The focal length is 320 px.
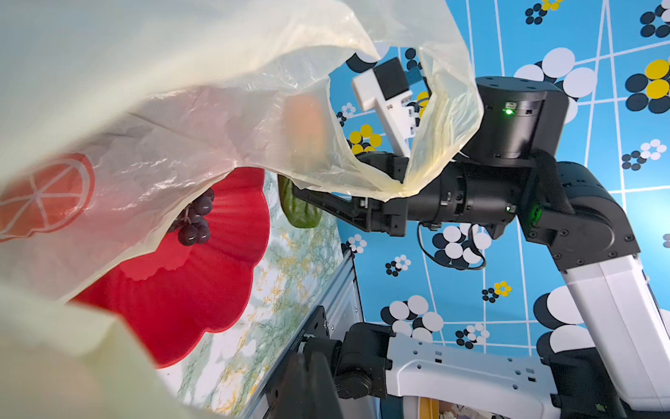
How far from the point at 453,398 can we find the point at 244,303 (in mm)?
281

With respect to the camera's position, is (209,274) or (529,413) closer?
(209,274)

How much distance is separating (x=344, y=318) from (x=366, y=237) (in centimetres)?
18.2

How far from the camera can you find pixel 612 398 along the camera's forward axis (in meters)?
0.375

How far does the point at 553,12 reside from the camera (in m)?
0.567

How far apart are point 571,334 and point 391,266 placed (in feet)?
1.199

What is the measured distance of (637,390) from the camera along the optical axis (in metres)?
0.345

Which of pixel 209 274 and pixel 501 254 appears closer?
pixel 209 274

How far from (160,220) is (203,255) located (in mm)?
168

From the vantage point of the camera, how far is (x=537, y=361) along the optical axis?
437mm

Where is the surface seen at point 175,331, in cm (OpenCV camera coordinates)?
(-13.7, 9.6, 27.0)

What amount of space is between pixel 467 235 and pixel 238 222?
0.527m

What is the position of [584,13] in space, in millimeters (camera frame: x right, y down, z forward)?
(413, -307, 556)

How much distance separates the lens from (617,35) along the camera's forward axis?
553 mm

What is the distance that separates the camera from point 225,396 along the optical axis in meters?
0.376

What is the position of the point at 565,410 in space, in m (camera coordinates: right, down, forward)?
(0.242, 0.198, 0.382)

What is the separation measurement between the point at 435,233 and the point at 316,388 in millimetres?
701

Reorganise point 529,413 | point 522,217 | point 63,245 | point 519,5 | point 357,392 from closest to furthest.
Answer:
1. point 63,245
2. point 522,217
3. point 529,413
4. point 357,392
5. point 519,5

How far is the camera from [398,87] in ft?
0.938

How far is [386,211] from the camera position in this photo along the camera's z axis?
28.1 centimetres

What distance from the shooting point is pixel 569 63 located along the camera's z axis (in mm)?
583

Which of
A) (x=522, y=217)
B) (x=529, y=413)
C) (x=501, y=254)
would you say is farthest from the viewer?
(x=501, y=254)

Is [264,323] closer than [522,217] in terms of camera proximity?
No
